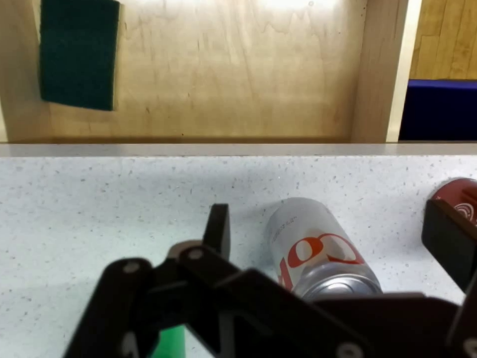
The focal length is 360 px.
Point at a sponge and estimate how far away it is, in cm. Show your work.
Pixel: (80, 21)
Endpoints: (39, 52), (114, 55)
Span in the image = sqrt((114 - 39)^2 + (55 - 52)^2) = 75 px
Actual span: about 7.3 cm
Depth = focal length * actual span / span in the image = 360 * 7.3 / 75 = 35.0 cm
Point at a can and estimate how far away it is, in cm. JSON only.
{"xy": [323, 270], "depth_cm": 20.2}
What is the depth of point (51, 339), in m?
0.311
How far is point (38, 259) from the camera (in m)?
0.285
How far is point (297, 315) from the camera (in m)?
0.082
